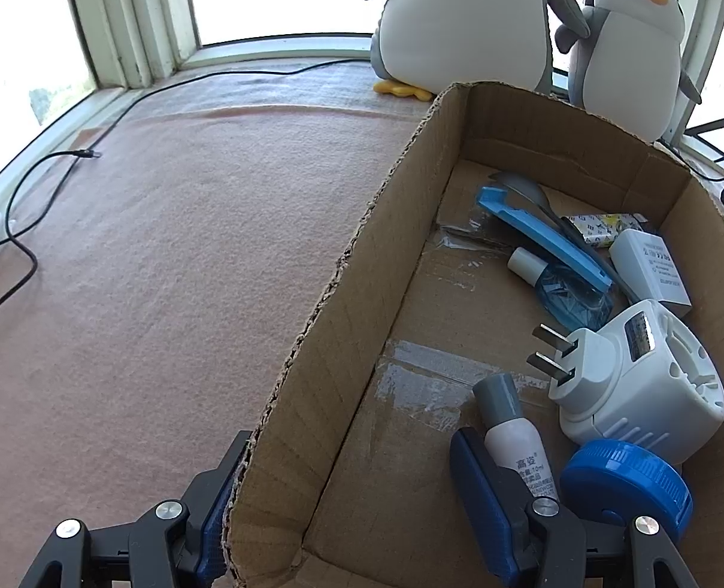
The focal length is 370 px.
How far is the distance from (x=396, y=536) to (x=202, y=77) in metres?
0.512

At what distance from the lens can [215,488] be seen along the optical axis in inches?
3.00

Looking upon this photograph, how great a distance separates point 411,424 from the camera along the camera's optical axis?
0.414 feet

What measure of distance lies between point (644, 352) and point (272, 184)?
213 mm

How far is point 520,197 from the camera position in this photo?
0.612 feet

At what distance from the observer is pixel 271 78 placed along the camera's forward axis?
1.188 feet

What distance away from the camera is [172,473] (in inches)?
4.59

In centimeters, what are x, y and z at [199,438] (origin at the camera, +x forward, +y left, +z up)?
(12.6, 6.4, -5.5)

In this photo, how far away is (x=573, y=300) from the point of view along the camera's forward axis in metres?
0.147

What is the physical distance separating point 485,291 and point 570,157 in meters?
0.125

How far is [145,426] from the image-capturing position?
128 millimetres

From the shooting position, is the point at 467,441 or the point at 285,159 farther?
the point at 285,159

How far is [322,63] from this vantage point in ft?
1.260

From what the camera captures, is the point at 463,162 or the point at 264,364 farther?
the point at 463,162

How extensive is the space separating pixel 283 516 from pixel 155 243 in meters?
0.176

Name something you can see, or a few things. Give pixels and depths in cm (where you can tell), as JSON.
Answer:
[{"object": "white plug adapter", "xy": [638, 386], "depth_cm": 8.6}, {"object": "blue round cap", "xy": [627, 481], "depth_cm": 7.0}, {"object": "small clear-blue bottle", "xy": [561, 286]}, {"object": "blue flat holder", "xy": [542, 236], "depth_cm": 15.5}, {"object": "white boxy charger", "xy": [651, 267], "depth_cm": 14.3}]

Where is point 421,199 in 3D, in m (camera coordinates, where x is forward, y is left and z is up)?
(0.157, -0.026, 0.042)

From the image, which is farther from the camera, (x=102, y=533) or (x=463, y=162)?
(x=463, y=162)
